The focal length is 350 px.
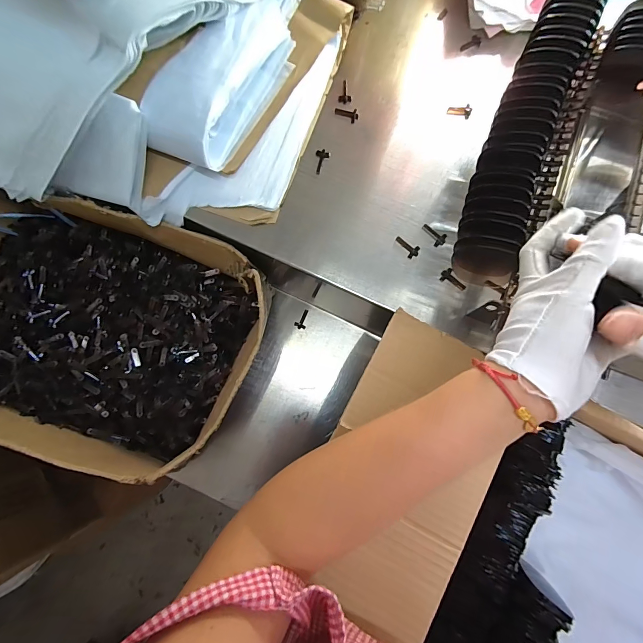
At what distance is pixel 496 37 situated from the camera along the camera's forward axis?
1.455ft

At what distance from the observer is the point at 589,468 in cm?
36.5

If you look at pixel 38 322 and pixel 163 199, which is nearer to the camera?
pixel 163 199

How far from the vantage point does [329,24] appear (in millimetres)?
423

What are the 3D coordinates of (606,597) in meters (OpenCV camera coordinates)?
(0.289, 0.280, 0.357)

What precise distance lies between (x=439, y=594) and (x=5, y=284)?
0.601 m

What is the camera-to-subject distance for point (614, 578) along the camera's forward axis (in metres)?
0.360

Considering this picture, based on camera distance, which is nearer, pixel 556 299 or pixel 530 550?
pixel 556 299

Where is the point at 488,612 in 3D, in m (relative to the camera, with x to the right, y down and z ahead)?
(0.150, 0.262, 0.317)

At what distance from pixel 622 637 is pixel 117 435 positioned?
588 millimetres

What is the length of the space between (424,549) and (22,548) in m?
0.439

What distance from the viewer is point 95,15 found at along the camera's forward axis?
287mm

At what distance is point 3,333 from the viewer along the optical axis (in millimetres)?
443

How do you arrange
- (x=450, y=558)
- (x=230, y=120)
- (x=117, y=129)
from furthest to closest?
(x=230, y=120), (x=117, y=129), (x=450, y=558)

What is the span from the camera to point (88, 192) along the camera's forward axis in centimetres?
38.9

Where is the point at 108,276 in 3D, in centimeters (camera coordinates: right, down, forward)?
(-27.3, -5.7, 45.1)

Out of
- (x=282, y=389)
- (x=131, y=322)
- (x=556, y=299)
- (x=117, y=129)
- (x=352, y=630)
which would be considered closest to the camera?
(x=556, y=299)

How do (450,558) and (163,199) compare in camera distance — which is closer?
(450,558)

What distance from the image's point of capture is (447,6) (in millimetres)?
465

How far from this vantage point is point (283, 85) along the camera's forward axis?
1.341 feet

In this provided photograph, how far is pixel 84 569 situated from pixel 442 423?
4.844 feet

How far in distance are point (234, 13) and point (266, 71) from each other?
5.9 centimetres

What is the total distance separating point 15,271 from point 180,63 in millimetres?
336
